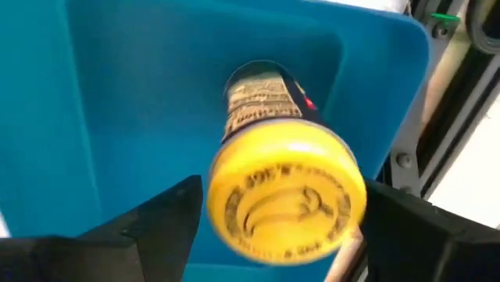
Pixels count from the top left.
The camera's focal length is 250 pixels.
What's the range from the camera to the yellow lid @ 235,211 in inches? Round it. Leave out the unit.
3
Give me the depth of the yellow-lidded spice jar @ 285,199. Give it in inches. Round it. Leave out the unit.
3
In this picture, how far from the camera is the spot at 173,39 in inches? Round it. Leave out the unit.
6
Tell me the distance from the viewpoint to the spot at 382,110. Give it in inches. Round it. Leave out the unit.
5
